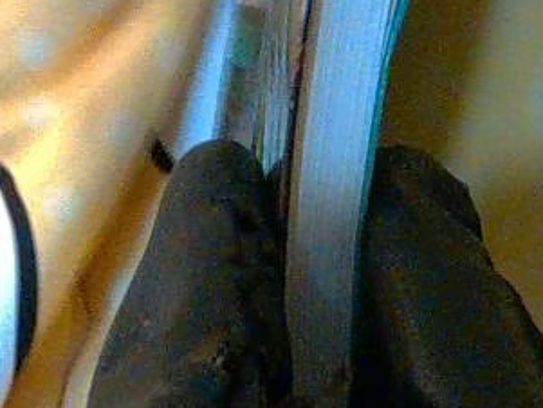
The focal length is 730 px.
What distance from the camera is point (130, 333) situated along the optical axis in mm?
68

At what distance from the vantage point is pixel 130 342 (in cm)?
6.7

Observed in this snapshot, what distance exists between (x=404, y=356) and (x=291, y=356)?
0.011 metres

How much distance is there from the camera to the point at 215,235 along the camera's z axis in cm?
7.1

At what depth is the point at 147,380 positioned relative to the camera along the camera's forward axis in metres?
0.063

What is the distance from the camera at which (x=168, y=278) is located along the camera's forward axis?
69 millimetres

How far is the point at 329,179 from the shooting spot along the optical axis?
7.2cm

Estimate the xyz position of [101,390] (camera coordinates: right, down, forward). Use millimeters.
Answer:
(-15, 16, 65)

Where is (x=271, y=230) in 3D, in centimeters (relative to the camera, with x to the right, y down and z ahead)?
(0.0, 0.3, 7.5)

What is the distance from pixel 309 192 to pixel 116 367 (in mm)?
24

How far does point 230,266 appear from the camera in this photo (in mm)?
69

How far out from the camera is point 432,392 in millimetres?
62

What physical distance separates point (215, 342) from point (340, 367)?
1.8cm

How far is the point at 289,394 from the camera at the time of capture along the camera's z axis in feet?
0.227

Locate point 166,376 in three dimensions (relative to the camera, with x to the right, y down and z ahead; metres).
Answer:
(-0.009, 0.014, 0.062)
